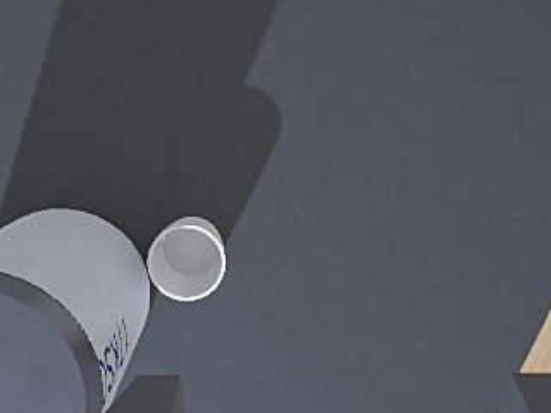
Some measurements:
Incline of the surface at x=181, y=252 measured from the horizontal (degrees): 0 degrees
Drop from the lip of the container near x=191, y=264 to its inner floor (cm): 2.7 cm
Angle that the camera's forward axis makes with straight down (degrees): 10 degrees
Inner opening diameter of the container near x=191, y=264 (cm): 2.8 cm
